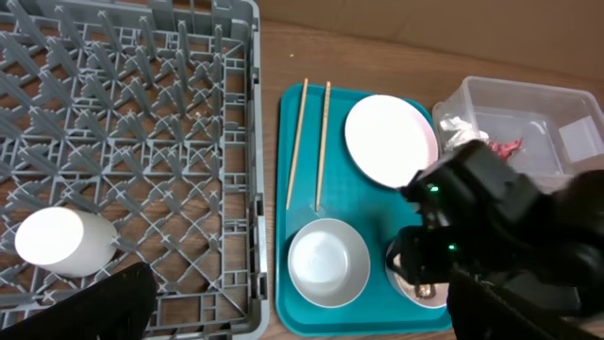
Q1. Compared with panning right, does panning the camera left carry more or less chance of the white cup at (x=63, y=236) blocking the middle of the view? Answer in JSON.
A1. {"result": "more"}

Q2. If the white cup slid sideways at a constant speed, which way, left or right, would get it out of the photo sooner? Answer in JSON.
A2. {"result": "left"}

